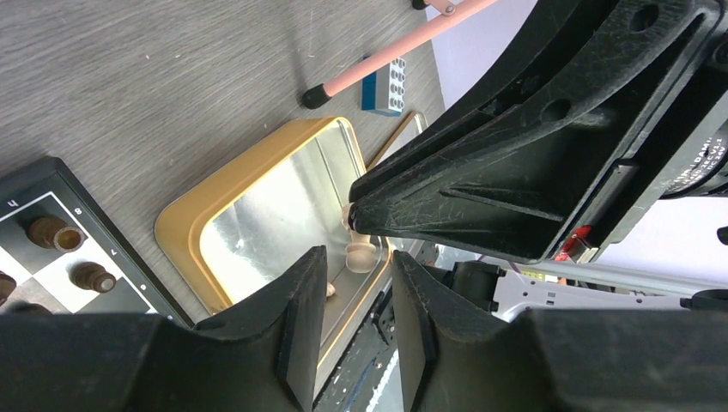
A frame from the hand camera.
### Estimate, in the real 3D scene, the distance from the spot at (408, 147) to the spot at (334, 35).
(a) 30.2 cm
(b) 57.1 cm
a

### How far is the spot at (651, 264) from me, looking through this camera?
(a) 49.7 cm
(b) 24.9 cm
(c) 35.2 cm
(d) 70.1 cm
d

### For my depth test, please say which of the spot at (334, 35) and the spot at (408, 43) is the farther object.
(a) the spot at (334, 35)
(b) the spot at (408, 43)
a

